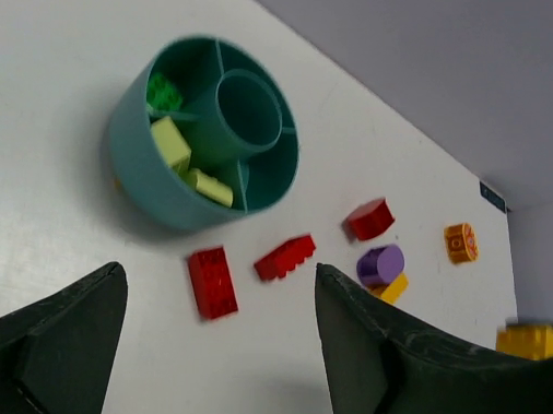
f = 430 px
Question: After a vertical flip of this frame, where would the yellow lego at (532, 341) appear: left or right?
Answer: Right.

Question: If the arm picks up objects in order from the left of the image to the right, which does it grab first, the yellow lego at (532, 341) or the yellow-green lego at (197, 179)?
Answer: The yellow-green lego.

